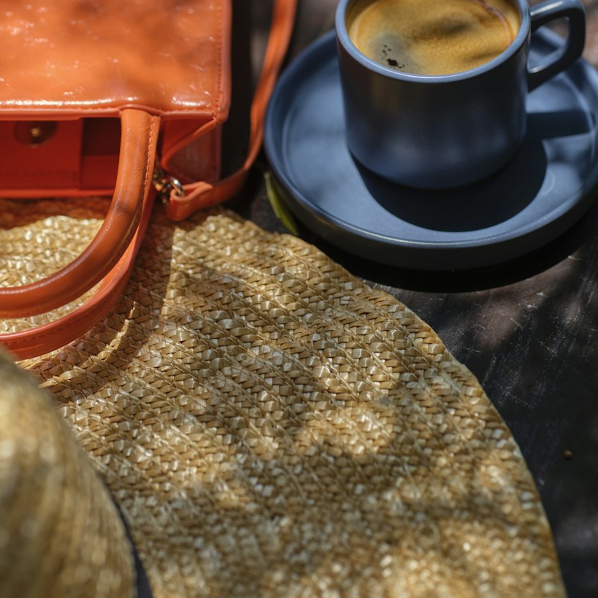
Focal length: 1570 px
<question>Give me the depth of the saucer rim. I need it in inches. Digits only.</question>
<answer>24.6</answer>
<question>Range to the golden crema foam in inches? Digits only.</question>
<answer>25.5</answer>
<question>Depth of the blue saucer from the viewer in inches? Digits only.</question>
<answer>25.3</answer>
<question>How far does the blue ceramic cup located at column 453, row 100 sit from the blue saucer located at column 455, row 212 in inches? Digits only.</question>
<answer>2.3</answer>
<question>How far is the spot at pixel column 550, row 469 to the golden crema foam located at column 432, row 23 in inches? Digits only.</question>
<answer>7.3</answer>
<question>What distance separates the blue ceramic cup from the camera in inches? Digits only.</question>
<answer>23.9</answer>
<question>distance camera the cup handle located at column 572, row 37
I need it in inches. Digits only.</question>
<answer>25.4</answer>
